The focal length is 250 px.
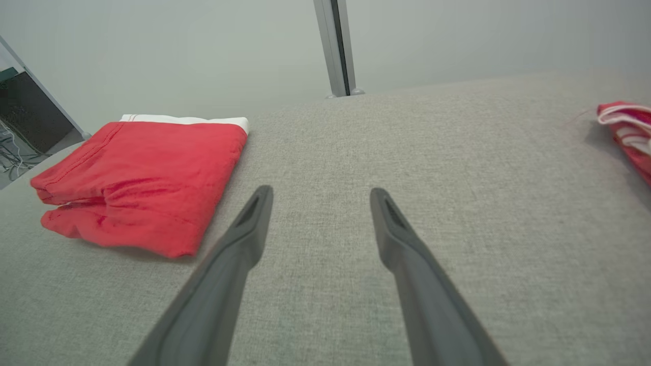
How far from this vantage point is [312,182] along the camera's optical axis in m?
0.216

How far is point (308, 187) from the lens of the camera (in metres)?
0.212

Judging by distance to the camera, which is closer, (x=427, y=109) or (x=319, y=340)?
(x=319, y=340)

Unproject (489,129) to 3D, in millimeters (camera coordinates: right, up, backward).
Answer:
(154, 45, -225)

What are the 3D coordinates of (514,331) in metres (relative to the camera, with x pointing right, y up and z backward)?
(0.092, -0.073, -0.113)

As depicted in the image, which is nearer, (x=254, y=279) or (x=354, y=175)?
(x=254, y=279)

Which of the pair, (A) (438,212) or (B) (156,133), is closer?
(A) (438,212)

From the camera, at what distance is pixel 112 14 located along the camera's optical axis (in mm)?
594

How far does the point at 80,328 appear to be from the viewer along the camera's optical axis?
6.45 inches

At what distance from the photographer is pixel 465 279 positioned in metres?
0.134

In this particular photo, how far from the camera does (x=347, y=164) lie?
22.4 cm

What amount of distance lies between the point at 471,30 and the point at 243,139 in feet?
1.773

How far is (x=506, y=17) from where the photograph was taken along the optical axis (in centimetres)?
48.6

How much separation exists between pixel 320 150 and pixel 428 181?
108mm

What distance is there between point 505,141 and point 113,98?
1.021m

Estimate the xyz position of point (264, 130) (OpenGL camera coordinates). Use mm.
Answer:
(-73, 61, -316)

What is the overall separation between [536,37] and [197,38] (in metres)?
0.765

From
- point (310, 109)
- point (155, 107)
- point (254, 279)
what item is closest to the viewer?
point (254, 279)

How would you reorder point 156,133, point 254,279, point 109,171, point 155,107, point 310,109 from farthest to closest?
point 155,107
point 310,109
point 156,133
point 109,171
point 254,279

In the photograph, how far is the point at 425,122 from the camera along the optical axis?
0.255 m

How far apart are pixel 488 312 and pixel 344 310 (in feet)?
0.240

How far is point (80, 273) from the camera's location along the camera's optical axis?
0.648 ft

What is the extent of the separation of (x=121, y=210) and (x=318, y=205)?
0.467ft
